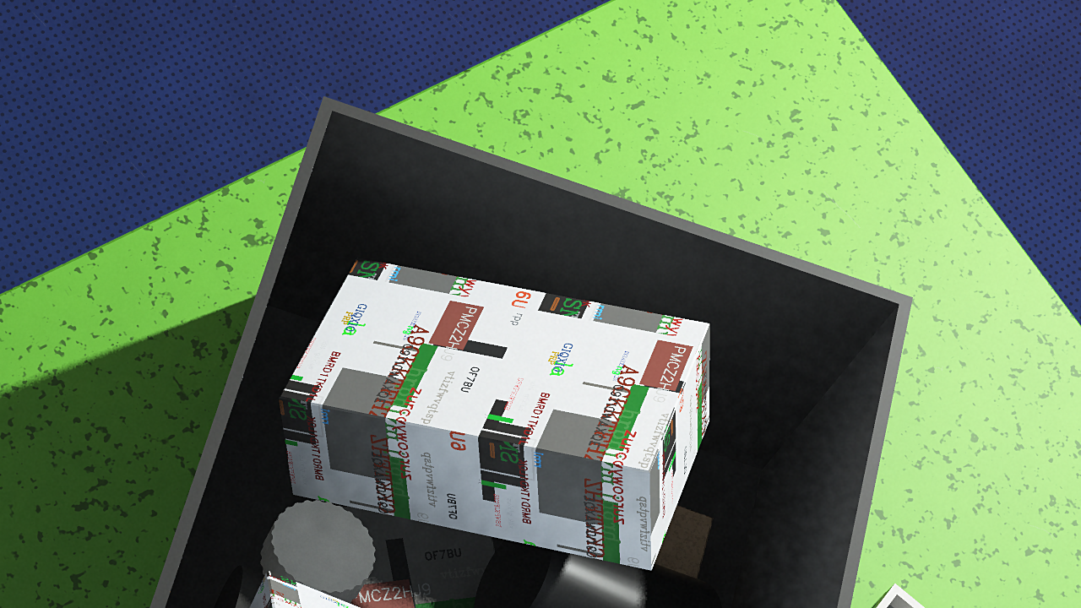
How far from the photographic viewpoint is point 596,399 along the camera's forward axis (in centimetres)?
121.1

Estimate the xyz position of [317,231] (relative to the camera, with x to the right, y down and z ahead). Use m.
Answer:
(-0.114, -0.037, 1.362)

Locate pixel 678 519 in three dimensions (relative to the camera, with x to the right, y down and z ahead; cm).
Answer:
(7.3, 11.4, 140.5)

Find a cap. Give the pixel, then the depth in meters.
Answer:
[320, 549], 1.242 meters

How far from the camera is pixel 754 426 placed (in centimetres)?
143.2

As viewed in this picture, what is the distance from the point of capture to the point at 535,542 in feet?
4.040

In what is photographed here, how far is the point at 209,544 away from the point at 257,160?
1082mm

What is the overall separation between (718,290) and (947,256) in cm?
29.4

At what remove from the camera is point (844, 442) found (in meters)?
1.302

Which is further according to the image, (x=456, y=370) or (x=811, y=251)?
(x=811, y=251)

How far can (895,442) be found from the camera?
1505 millimetres

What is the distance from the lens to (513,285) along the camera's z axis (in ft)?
4.466

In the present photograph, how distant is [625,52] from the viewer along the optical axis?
1575 mm

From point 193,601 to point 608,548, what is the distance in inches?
10.19

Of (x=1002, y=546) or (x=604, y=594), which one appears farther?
(x=1002, y=546)

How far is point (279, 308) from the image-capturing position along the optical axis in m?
1.447

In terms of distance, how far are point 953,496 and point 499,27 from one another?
3.770 ft
